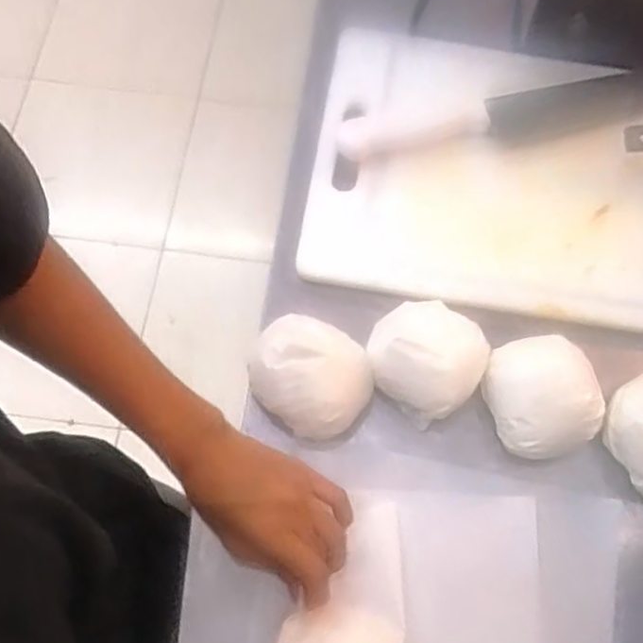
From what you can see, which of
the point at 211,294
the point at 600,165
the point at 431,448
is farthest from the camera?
the point at 211,294

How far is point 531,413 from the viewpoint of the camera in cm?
46.8

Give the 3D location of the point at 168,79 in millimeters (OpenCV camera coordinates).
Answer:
(-357, -565, 1653)

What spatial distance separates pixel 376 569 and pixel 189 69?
146.5 centimetres

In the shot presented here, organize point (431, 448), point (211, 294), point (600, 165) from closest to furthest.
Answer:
point (431, 448) → point (600, 165) → point (211, 294)

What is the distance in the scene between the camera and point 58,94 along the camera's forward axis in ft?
5.34

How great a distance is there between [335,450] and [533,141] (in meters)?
0.30

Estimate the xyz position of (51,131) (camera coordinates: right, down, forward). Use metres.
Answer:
(-0.624, -0.438, 1.635)

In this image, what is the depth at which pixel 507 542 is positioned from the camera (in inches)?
18.73

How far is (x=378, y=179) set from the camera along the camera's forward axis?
563 millimetres

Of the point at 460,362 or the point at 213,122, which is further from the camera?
the point at 213,122

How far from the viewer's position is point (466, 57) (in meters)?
0.59

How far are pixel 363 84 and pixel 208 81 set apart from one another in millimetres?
1142

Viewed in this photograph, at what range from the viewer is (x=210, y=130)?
5.121 ft

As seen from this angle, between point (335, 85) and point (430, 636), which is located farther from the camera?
point (335, 85)

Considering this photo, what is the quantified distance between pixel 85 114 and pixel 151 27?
255 millimetres

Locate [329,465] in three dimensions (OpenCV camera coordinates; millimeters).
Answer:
(6, 105, 498)

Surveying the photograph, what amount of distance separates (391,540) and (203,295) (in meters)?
1.04

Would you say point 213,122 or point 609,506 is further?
point 213,122

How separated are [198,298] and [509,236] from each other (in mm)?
982

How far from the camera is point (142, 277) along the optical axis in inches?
56.51

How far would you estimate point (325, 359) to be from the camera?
0.47 metres

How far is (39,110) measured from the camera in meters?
1.63
